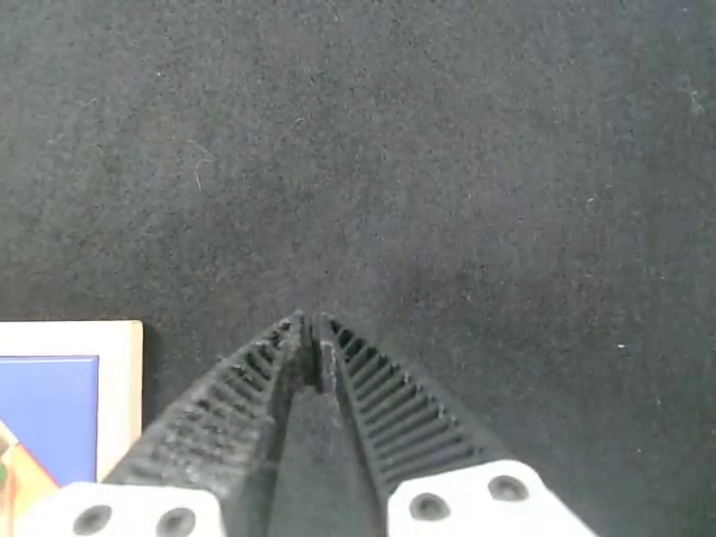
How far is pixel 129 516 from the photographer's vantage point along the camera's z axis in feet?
0.231

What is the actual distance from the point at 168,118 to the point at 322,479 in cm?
12.7

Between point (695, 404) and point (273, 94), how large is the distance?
16.5 cm

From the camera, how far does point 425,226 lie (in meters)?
0.163

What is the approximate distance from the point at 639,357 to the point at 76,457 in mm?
173

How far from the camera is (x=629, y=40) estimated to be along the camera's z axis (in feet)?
0.550

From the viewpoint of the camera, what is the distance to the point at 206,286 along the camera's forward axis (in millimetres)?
163

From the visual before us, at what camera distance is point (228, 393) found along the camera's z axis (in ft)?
0.318

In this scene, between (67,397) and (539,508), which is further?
(67,397)

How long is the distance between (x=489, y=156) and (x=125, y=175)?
119 mm

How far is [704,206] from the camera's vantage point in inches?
6.35

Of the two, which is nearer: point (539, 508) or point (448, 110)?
point (539, 508)

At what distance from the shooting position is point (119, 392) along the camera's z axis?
153 millimetres

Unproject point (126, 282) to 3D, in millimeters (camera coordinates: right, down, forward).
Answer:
(-72, 7, 164)

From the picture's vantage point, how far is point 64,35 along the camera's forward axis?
0.175 meters

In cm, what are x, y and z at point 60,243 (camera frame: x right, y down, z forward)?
(-9.5, -0.6, 16.7)

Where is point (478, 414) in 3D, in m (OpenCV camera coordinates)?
(0.039, 0.047, 0.157)

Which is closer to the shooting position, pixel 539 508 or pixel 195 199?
pixel 539 508

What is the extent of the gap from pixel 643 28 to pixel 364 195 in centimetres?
10.8

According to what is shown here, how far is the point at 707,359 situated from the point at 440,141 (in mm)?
107

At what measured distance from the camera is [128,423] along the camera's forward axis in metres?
0.152
